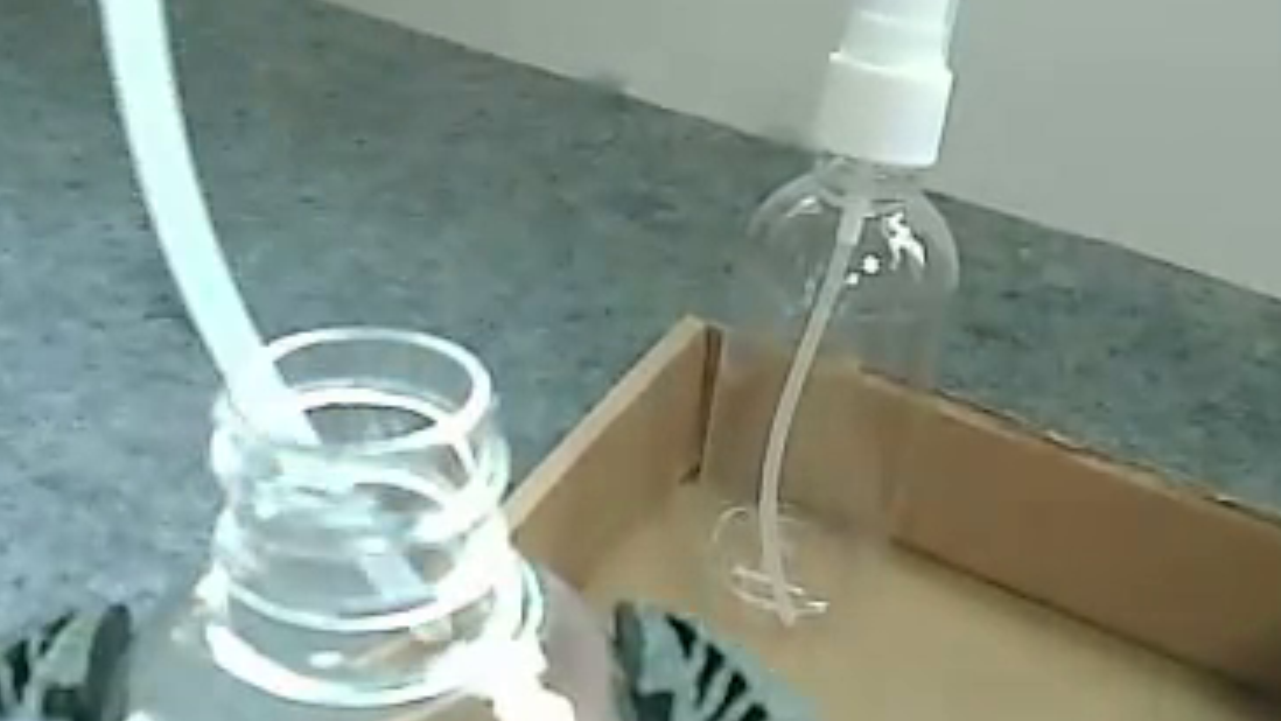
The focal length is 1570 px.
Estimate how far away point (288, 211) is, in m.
0.467
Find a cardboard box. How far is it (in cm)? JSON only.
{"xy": [1125, 698], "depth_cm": 32.1}
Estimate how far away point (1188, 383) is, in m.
0.414
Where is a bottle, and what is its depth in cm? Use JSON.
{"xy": [845, 281], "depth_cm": 29.4}
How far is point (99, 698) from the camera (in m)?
0.110
